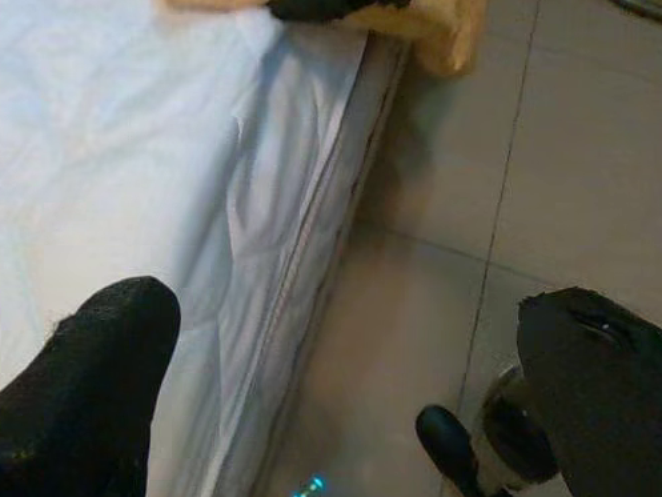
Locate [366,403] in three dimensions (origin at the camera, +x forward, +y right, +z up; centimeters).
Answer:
(82.4, 5.4, -23.6)

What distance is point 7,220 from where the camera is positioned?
253 millimetres

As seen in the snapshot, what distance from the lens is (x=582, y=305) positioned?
8.9 centimetres

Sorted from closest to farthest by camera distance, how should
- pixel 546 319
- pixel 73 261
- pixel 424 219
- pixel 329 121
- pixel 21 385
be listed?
pixel 21 385 < pixel 546 319 < pixel 73 261 < pixel 329 121 < pixel 424 219

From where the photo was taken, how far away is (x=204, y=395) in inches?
11.17

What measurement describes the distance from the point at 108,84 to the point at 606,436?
0.292 m

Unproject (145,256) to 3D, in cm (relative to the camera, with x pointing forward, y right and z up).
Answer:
(25.7, -8.9, -0.4)

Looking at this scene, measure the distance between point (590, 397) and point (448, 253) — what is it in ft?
2.839

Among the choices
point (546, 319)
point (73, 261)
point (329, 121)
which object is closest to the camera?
point (546, 319)

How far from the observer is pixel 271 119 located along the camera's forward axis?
32.5cm

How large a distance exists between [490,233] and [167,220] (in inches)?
30.44

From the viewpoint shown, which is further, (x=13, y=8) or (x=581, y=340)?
(x=13, y=8)

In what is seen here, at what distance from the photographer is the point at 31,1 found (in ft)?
1.013

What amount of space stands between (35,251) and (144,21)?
0.149 m

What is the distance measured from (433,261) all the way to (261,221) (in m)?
0.637

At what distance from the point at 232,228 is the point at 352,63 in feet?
0.572

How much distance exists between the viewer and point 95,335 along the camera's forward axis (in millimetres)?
75

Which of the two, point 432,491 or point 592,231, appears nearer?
point 432,491

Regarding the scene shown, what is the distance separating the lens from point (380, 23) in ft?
1.307

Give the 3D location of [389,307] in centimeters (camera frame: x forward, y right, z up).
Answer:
(88.3, 9.4, -9.6)

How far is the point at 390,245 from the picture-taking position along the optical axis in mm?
922

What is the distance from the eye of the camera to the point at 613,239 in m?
0.981

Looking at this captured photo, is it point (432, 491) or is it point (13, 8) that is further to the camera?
point (432, 491)
